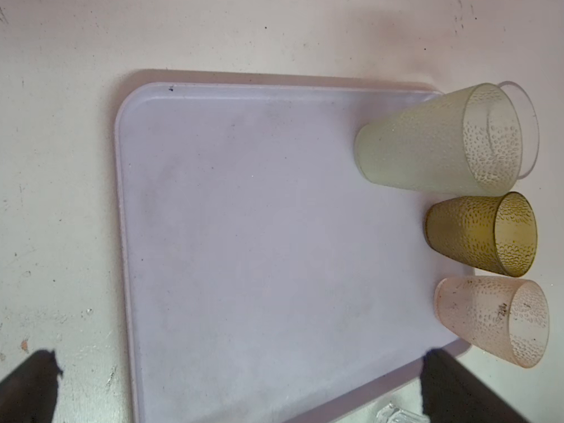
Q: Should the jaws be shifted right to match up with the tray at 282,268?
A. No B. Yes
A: B
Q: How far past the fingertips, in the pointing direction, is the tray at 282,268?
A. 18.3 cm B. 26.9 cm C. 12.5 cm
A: A
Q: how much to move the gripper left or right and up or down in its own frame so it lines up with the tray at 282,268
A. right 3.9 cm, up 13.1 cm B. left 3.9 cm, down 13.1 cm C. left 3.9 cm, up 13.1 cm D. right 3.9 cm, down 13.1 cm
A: D
